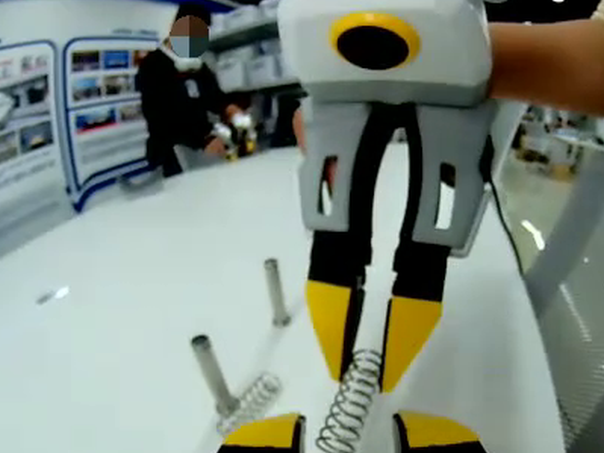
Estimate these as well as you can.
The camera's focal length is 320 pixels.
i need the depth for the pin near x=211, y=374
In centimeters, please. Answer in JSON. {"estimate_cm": 16.6}
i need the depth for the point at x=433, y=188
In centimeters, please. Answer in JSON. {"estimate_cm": 12.0}
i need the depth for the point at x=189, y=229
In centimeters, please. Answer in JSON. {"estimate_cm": 55.7}
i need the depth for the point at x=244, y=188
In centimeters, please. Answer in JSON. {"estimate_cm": 84.0}
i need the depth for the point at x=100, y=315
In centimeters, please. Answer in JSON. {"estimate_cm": 30.6}
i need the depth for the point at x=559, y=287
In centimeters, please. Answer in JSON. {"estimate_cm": 23.2}
